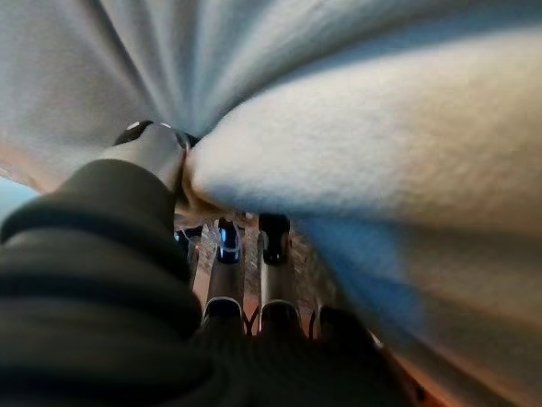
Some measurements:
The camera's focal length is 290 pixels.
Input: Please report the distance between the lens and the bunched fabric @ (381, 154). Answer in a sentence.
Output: The depth is 6.3 cm.
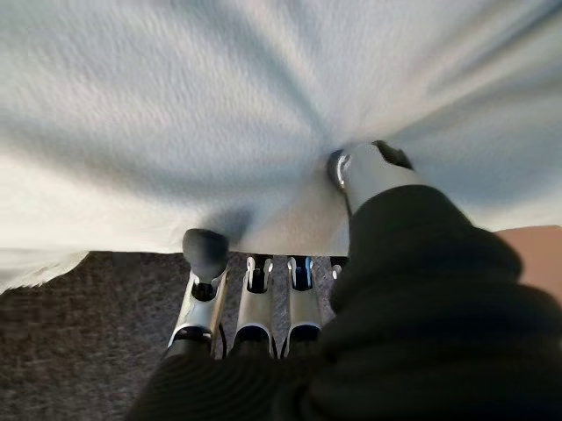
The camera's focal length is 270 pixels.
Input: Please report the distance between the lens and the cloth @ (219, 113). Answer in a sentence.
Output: The depth is 7.4 cm.
